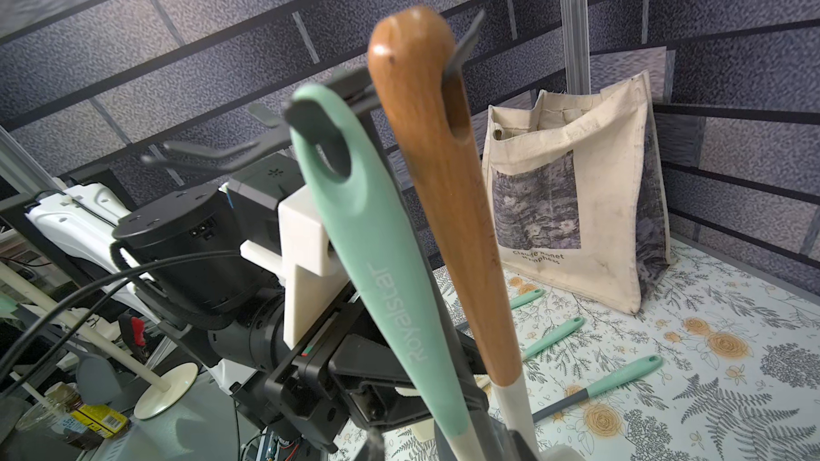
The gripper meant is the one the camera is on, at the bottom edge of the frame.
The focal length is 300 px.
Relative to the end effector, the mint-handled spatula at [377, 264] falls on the left.
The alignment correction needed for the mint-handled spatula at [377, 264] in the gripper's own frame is 1.7 cm to the left and 5.4 cm up.
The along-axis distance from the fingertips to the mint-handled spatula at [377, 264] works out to 1.0 cm.
